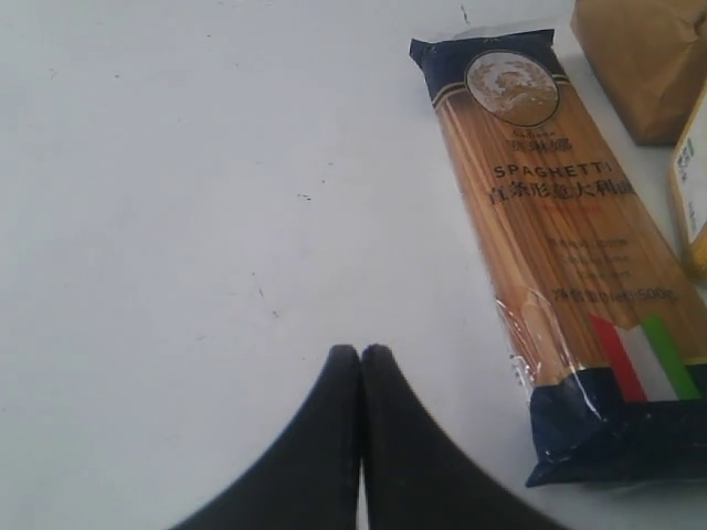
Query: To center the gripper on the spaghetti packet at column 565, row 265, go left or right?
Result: Right
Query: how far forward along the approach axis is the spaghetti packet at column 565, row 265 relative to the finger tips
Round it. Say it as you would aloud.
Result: Eight centimetres
